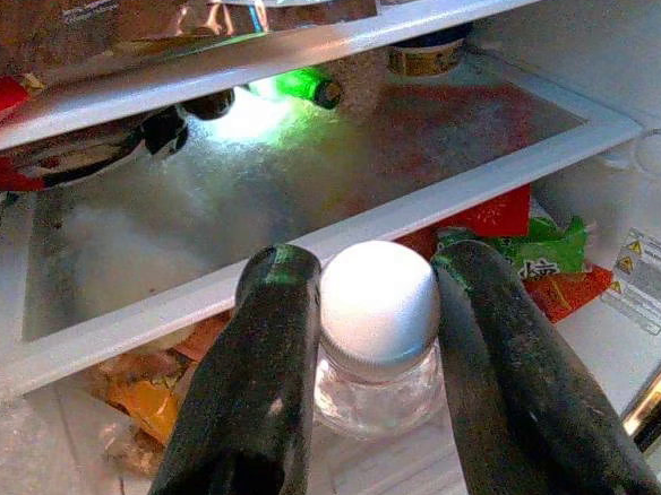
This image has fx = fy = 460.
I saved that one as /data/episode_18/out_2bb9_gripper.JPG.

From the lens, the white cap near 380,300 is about 93 mm away.
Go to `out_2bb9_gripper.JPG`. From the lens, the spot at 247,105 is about 555 mm away.
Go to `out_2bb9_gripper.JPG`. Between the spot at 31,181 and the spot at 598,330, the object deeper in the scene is the spot at 598,330.
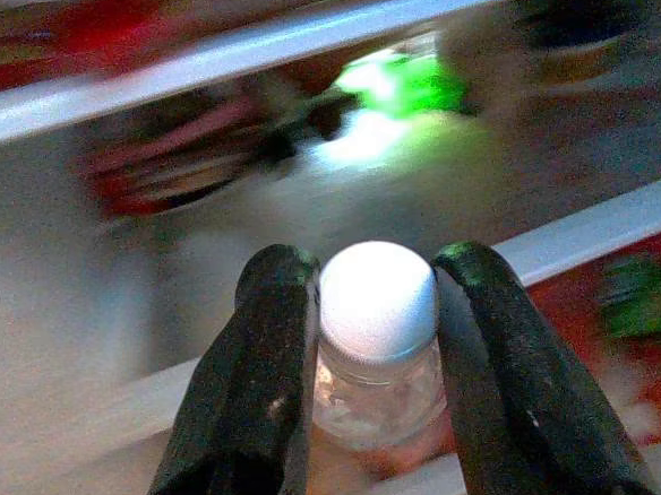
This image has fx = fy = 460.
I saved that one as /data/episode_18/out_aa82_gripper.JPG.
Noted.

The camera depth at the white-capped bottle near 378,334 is 90 mm.
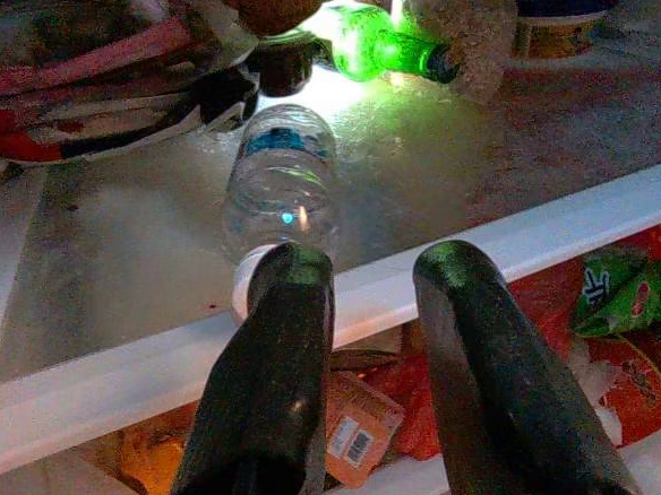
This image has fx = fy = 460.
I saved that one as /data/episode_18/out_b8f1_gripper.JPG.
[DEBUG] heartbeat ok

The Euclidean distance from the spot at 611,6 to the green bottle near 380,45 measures 221 mm.
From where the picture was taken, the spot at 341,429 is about 321 mm away.
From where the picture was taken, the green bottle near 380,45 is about 415 mm away.
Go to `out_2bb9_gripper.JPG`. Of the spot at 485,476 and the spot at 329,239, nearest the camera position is the spot at 485,476.
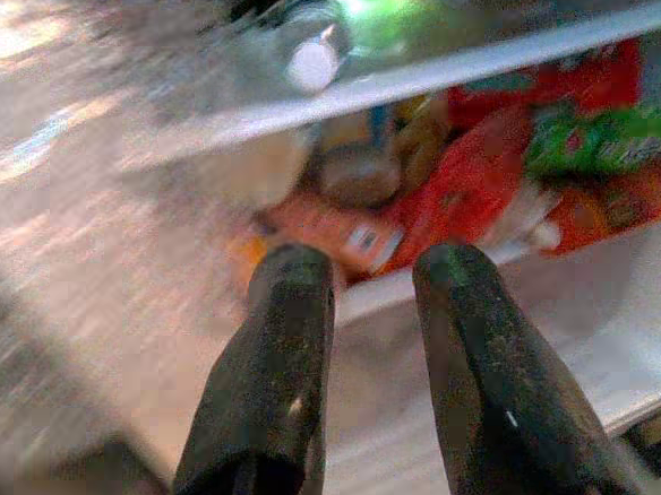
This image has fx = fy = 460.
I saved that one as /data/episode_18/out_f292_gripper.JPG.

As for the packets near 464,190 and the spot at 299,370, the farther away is the packets near 464,190.
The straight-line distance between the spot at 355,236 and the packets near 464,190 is 123 mm.
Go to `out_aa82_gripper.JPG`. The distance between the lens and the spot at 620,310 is 364 mm.
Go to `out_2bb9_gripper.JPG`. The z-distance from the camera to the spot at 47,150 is 442 mm.
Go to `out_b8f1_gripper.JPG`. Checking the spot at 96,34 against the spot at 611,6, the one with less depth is the spot at 96,34.
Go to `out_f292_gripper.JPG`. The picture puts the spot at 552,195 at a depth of 494 mm.
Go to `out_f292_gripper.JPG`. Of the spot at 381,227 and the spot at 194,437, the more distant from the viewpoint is the spot at 381,227.
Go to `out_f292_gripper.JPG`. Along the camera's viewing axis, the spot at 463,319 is 70 mm out.
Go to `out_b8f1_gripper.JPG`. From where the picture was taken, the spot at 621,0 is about 439 mm away.
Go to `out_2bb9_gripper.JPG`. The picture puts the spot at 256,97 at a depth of 565 mm.
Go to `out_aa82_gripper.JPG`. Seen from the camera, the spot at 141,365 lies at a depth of 276 mm.
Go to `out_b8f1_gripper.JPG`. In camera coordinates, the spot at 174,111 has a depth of 341 mm.
